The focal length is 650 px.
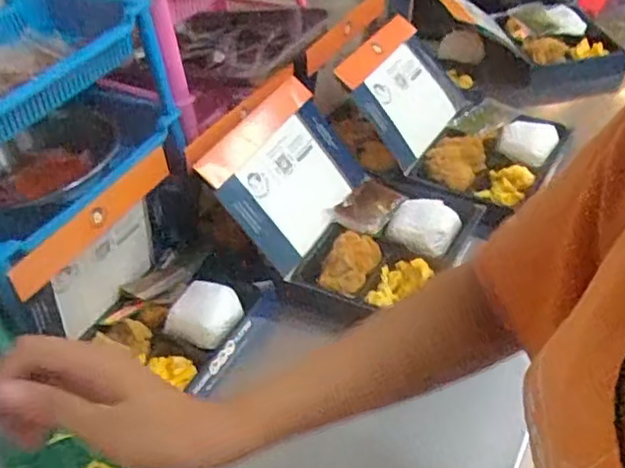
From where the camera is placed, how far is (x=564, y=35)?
1.218m

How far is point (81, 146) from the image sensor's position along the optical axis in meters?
0.797

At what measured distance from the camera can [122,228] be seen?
71.5 centimetres

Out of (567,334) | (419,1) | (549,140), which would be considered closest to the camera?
(567,334)

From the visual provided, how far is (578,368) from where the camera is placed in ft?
0.838

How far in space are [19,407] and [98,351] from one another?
0.051 metres

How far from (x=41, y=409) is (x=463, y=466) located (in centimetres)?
39.1

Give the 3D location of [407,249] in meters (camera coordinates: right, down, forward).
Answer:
(0.117, 0.019, 0.798)

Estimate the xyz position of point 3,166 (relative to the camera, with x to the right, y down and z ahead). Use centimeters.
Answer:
(-36.4, -7.9, 76.7)

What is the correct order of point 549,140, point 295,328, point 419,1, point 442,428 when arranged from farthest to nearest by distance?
point 419,1 → point 549,140 → point 295,328 → point 442,428

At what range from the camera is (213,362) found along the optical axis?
0.710 metres

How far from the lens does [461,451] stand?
0.591m

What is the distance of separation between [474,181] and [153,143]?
1.410 ft

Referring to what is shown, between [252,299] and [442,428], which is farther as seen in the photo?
[252,299]

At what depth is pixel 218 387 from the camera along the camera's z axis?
69.8cm

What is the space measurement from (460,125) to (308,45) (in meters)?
0.280

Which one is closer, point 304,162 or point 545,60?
point 304,162

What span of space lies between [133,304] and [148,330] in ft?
0.115

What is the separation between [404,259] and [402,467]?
271 mm

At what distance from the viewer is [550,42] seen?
1192 mm

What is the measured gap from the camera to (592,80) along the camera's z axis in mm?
1136

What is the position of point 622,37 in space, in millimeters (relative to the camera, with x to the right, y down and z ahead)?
(581, -368, 1223)
